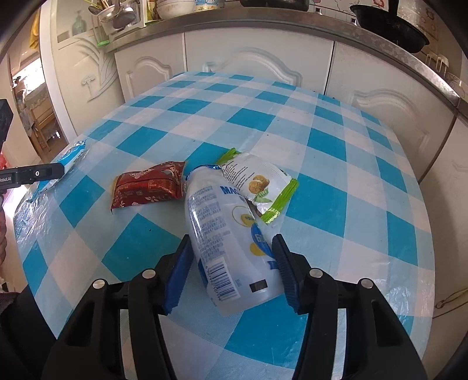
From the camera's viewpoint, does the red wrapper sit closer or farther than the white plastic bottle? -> farther
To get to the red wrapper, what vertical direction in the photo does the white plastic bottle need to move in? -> up
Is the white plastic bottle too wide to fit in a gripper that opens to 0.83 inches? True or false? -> true
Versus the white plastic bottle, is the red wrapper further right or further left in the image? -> left
